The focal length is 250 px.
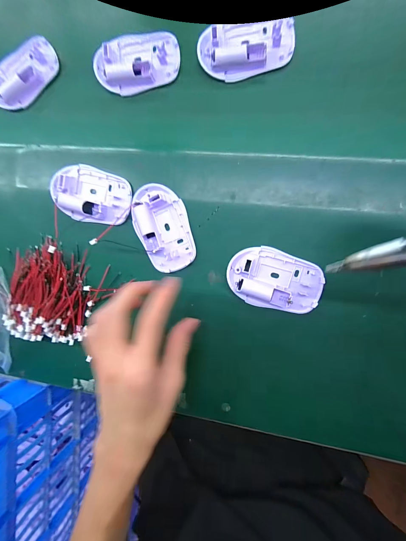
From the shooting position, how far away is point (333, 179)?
0.829ft

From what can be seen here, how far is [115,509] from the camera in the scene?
22.9 cm

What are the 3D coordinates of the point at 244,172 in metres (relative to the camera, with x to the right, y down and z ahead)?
(0.044, -0.104, 0.270)

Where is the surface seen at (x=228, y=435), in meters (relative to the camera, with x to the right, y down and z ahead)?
(0.036, 0.230, 0.353)

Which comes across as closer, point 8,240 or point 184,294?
point 184,294

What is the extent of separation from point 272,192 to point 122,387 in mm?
232

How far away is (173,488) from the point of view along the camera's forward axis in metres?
0.309

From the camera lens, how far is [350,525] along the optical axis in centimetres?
26.2

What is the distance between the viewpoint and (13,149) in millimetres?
313

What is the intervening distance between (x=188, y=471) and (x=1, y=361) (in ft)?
0.938

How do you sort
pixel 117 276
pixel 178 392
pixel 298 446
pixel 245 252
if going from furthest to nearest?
pixel 298 446
pixel 117 276
pixel 245 252
pixel 178 392

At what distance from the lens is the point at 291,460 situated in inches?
12.90

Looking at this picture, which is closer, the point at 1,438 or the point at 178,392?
the point at 178,392

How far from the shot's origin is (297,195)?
0.857 ft

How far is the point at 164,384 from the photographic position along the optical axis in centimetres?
22.6

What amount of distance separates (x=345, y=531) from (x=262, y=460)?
9.9 cm

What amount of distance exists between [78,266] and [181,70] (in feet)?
0.830

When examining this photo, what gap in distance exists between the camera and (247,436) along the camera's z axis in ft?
1.152

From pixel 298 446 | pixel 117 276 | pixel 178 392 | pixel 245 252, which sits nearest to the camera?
pixel 178 392

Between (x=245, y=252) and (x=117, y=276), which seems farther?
(x=117, y=276)

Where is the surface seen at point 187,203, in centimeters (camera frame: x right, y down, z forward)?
(-1.7, -7.4, 27.9)

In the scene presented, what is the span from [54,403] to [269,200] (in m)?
0.405

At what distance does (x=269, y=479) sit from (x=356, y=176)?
1.176 ft
